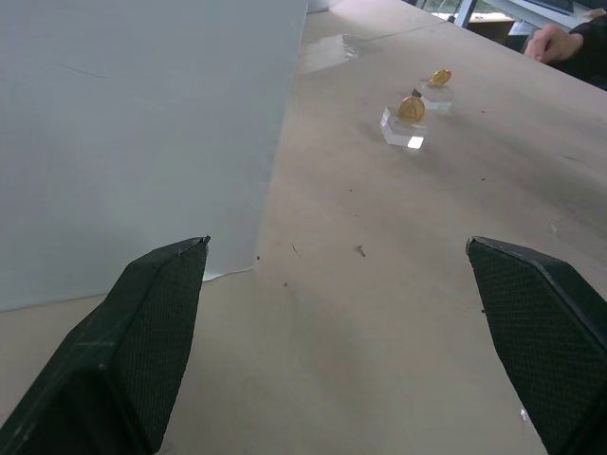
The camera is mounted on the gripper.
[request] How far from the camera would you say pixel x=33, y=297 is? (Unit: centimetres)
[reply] 14.7
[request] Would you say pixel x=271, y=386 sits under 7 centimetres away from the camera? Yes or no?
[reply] No
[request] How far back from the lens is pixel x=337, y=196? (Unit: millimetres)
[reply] 247
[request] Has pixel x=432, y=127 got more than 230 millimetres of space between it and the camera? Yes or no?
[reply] Yes
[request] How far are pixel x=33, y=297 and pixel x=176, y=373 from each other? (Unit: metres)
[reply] 0.108
